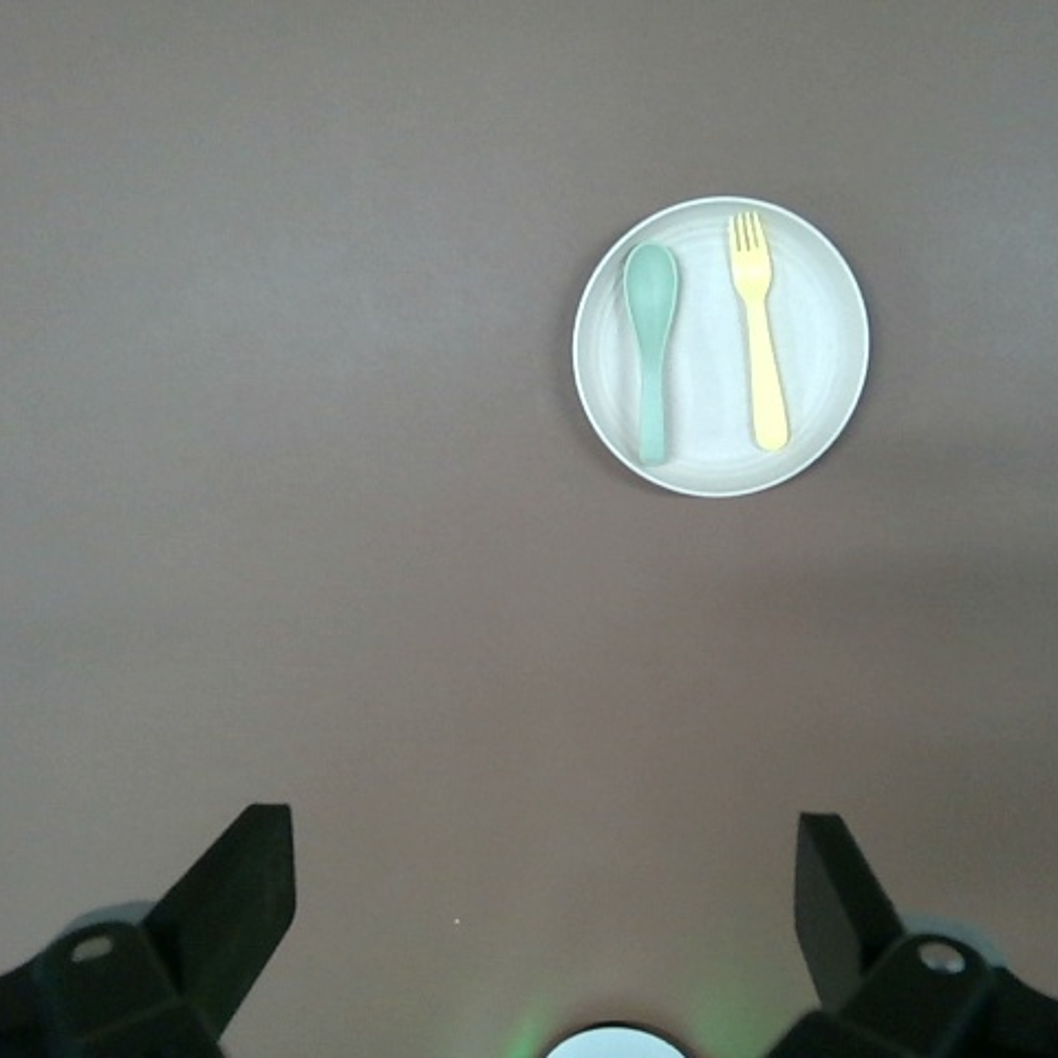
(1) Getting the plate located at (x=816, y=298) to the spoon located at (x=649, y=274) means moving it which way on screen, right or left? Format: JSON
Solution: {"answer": "left"}
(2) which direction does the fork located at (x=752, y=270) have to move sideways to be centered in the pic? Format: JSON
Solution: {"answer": "left"}
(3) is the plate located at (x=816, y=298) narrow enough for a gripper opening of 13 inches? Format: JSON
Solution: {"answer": true}
